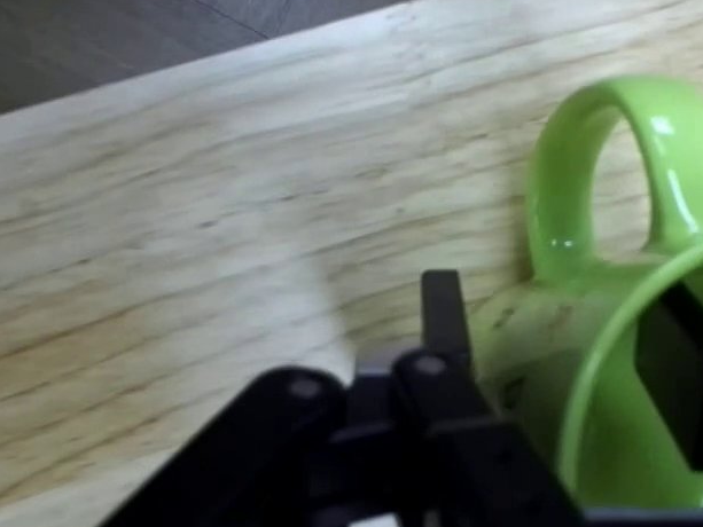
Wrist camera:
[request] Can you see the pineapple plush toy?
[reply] no
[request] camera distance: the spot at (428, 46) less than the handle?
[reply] no
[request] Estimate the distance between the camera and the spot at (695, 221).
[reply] about 150 millimetres
